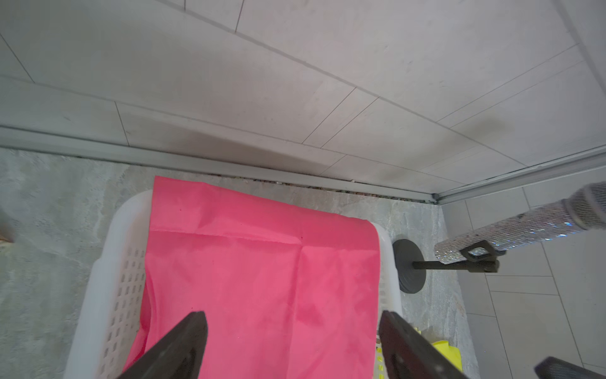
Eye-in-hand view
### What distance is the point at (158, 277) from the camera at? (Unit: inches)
The camera is 7.6 in from the point at (158, 277).

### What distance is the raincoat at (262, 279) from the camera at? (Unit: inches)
The camera is 9.0 in from the raincoat at (262, 279).

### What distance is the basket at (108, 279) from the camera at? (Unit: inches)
The camera is 6.5 in from the basket at (108, 279).

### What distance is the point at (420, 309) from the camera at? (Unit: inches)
The camera is 19.0 in from the point at (420, 309).

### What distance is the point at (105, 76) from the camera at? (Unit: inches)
The camera is 7.6 in from the point at (105, 76).

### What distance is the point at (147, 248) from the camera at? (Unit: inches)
The camera is 7.6 in from the point at (147, 248).

